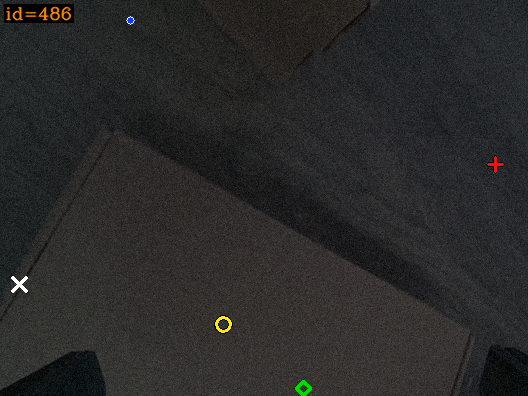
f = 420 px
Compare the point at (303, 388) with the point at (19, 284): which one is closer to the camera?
Looking at the point at (303, 388) and the point at (19, 284), the camera sits closer to the point at (19, 284).
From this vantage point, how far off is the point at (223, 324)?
The distance between the camera and the point at (223, 324) comes out to 20.6 centimeters.
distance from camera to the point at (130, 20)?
Looking through the camera, the point at (130, 20) is about 27.2 centimeters away.
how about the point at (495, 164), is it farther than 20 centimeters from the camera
Yes.
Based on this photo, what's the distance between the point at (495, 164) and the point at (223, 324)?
The distance from the point at (495, 164) to the point at (223, 324) is 31.0 centimeters.
